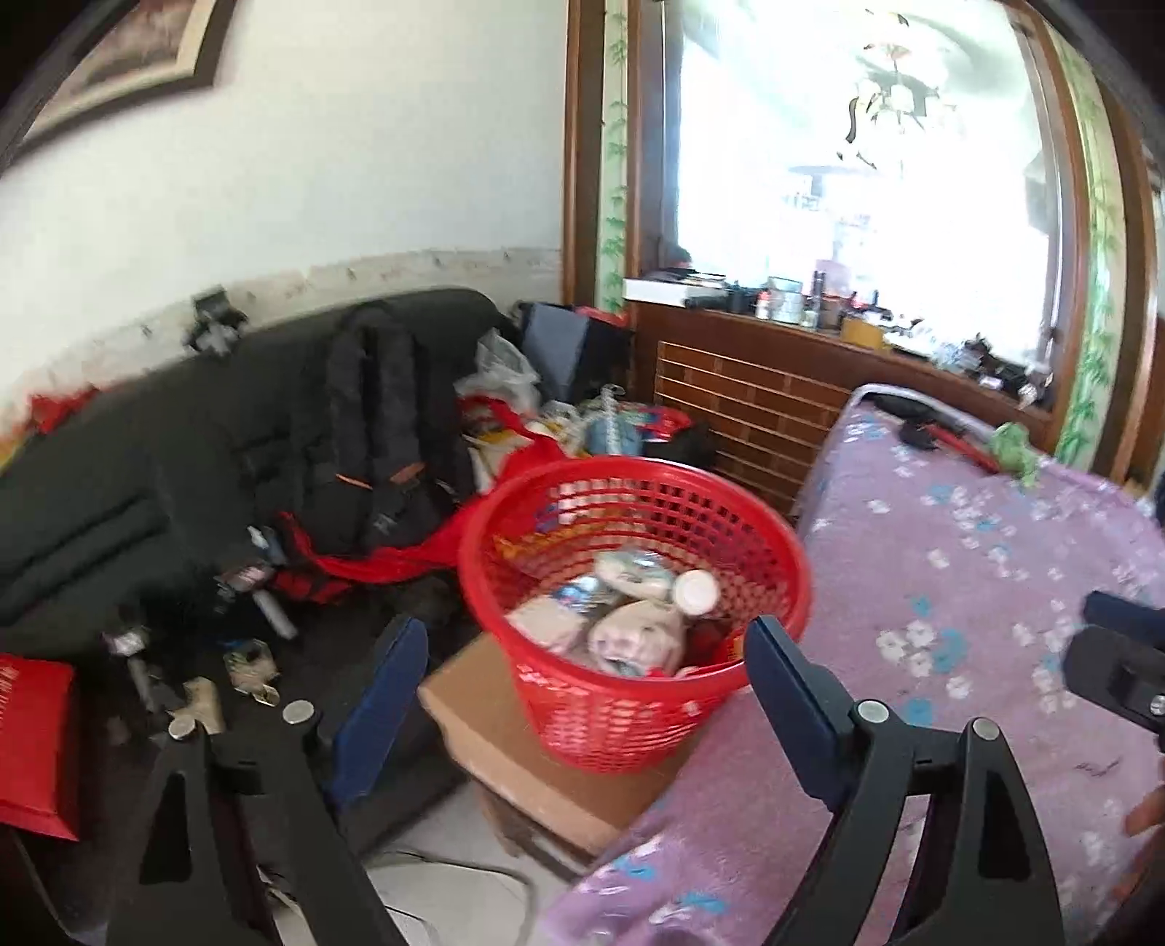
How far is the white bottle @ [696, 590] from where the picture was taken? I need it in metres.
0.279m or so.
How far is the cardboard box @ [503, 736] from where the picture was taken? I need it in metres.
0.332m or so.
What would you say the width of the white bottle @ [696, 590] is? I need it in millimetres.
32mm wide.
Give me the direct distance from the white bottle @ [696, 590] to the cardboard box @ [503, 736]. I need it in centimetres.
Just about 20.3cm.
